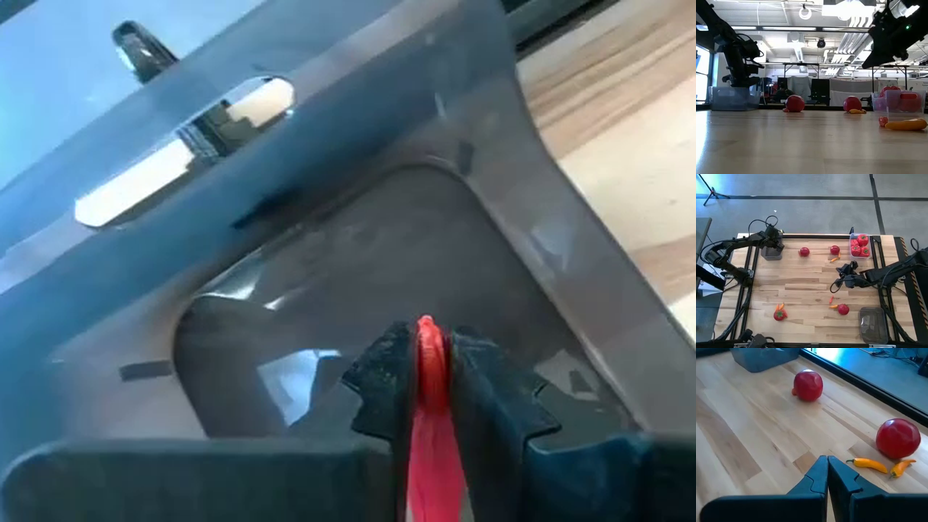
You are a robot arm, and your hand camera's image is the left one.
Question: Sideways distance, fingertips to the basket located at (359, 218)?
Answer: left 2.2 cm

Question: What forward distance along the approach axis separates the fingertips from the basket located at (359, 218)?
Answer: about 6.1 cm

